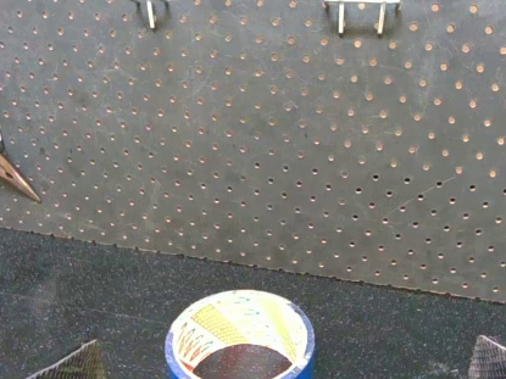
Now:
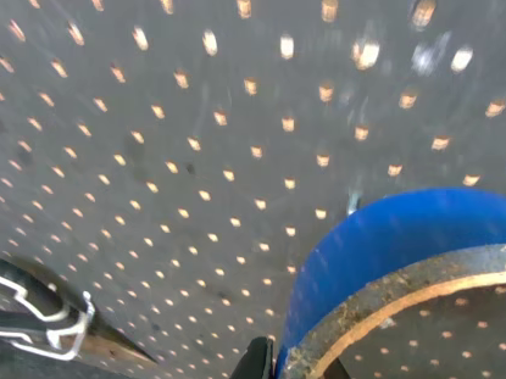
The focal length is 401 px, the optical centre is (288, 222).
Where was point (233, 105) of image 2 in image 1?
out of view
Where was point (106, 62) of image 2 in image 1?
out of view
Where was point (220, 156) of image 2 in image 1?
out of view
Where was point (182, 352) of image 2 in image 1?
[58, 179]
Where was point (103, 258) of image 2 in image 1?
[13, 84]
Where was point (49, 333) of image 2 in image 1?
out of view
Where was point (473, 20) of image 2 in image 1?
out of view
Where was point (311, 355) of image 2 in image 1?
moved
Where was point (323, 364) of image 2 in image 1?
moved
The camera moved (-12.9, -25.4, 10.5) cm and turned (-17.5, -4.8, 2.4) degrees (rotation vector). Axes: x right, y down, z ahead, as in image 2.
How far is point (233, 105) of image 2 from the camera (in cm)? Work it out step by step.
Match in image 1: out of view, so can't triangulate
Estimated depth ≈ 15.0 cm
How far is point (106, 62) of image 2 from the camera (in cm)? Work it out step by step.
Match in image 1: out of view, so can't triangulate
Estimated depth ≈ 15.2 cm
